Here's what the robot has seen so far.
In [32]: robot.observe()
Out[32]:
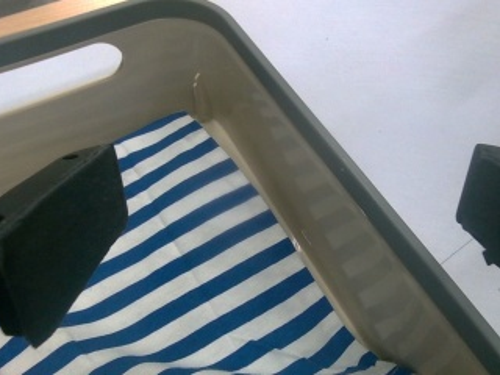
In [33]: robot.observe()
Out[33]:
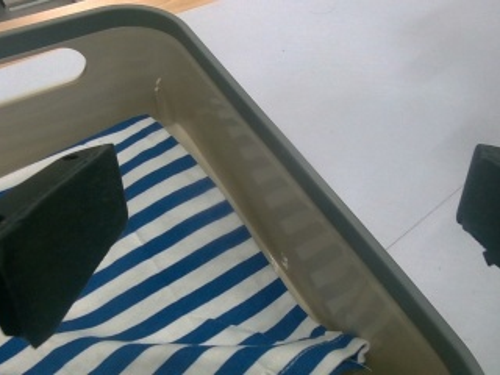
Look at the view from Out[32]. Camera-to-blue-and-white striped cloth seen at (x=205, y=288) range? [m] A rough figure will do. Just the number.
0.17
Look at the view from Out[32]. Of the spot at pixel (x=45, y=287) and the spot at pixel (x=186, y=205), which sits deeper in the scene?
spot at pixel (x=186, y=205)
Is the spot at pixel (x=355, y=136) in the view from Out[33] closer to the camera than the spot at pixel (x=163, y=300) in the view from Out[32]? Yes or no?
No.
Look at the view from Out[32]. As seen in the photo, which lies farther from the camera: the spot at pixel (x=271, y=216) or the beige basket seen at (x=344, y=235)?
spot at pixel (x=271, y=216)
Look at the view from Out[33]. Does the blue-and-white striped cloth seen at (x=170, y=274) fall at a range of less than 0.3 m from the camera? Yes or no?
Yes.
